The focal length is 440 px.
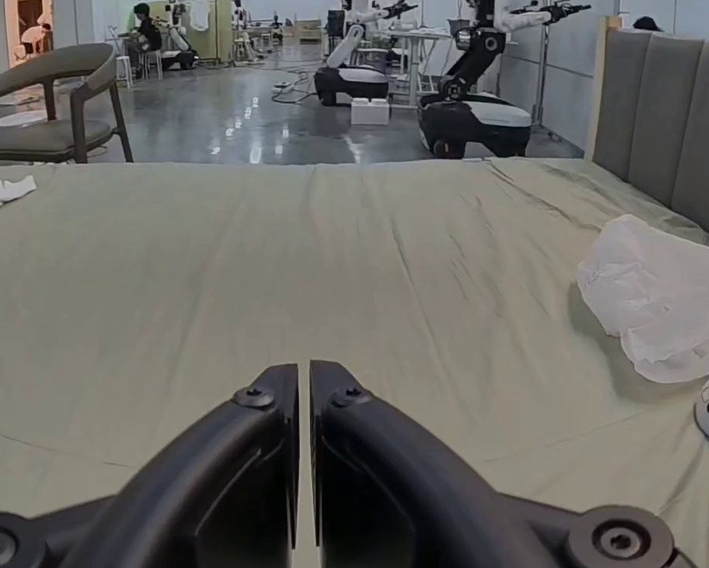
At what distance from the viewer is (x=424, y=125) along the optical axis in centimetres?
254.7

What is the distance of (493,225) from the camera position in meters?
0.715

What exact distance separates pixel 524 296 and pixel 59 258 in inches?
26.11

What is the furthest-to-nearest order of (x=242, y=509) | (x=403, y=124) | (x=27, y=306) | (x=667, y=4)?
(x=667, y=4) > (x=403, y=124) > (x=27, y=306) > (x=242, y=509)

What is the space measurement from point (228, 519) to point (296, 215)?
0.684 metres

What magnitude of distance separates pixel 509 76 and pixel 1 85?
3969 millimetres

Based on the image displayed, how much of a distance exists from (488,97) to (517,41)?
4.245 feet

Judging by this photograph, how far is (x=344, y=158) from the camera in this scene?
2.600 m

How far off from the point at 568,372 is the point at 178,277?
0.488 meters

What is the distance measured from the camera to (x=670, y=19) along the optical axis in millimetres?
6251

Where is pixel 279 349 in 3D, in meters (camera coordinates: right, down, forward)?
(-0.077, 0.070, 0.459)

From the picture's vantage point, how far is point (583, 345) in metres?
0.464

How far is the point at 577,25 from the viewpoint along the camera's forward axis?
2399 mm

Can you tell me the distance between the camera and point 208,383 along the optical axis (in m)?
0.406

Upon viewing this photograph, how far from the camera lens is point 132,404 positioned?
37.0 centimetres

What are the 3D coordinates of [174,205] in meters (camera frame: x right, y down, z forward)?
(-0.330, -0.136, 0.747)

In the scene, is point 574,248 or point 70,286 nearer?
point 70,286

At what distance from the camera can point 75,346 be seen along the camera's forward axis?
418mm

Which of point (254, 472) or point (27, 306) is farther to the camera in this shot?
point (27, 306)

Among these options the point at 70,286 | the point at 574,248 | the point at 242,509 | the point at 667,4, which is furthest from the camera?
the point at 667,4

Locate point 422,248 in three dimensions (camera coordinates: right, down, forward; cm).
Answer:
(10.2, -5.0, 64.8)

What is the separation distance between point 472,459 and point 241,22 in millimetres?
7470

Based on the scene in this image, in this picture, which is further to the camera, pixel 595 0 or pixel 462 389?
pixel 595 0
